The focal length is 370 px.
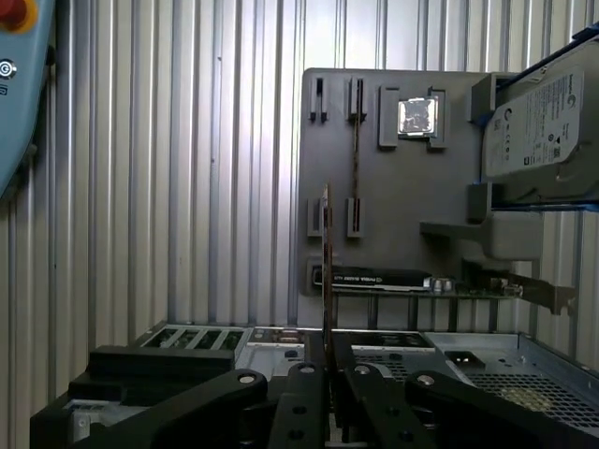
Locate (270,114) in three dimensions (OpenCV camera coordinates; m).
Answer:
(-0.029, -0.109, 0.353)

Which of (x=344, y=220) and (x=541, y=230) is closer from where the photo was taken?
(x=541, y=230)

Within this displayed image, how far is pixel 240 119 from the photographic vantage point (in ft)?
1.158

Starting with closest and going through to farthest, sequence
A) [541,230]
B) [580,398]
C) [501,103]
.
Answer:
[541,230] < [580,398] < [501,103]

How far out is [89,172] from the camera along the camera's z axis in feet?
1.166

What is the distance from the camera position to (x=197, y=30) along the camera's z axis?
0.352m

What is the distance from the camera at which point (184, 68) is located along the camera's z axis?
1.157 feet

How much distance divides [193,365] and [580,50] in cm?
30.6

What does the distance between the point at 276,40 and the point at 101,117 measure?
18.4 cm

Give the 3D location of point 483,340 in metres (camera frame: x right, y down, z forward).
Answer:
(0.177, 0.108, 0.354)

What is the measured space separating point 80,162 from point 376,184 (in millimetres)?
286

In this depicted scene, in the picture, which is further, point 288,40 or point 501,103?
point 288,40

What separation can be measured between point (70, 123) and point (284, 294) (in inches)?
10.40

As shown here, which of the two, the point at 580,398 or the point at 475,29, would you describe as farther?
the point at 475,29

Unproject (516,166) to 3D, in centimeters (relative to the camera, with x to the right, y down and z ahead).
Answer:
(17.0, -4.9, 28.9)

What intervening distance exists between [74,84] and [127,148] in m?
0.081

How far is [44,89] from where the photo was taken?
1.159 ft

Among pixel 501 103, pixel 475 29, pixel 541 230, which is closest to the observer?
pixel 541 230

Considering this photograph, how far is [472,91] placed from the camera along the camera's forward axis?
0.338 m

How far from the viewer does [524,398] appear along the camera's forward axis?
0.257 meters

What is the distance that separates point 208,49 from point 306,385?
0.340 metres

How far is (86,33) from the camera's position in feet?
1.157

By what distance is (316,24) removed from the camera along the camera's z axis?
35.1 centimetres
